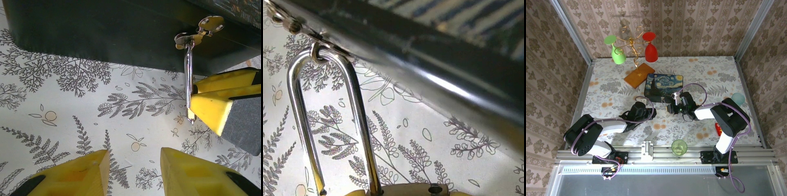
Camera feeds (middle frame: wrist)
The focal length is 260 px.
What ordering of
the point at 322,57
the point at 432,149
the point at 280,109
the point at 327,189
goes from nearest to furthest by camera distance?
the point at 322,57 < the point at 432,149 < the point at 327,189 < the point at 280,109

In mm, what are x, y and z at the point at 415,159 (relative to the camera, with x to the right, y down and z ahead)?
(10, 28, 115)

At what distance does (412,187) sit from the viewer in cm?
9.7

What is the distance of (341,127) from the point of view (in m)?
0.144

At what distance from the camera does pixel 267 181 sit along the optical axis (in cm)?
16.1

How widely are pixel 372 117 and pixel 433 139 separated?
0.037 meters

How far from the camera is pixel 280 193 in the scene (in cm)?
15.1

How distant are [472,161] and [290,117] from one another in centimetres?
12.1

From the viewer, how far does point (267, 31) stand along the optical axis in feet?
0.726

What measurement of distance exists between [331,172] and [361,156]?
21 millimetres

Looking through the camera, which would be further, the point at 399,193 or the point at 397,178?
the point at 397,178

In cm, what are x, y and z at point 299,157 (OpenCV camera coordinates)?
(-5.6, 3.5, 15.3)

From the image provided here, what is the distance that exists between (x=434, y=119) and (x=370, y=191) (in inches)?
1.77

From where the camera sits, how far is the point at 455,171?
0.104 meters

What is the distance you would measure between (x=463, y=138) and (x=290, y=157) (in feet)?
0.352

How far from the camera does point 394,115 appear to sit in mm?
129

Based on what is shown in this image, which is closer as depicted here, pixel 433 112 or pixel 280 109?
pixel 433 112

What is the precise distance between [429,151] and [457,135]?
14mm

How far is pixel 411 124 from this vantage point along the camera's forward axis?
0.122m

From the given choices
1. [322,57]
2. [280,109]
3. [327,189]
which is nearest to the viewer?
[322,57]

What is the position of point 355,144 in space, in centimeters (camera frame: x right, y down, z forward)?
(-2.0, 2.5, 13.5)

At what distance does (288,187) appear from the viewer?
149 millimetres

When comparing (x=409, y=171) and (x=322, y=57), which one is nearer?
(x=322, y=57)
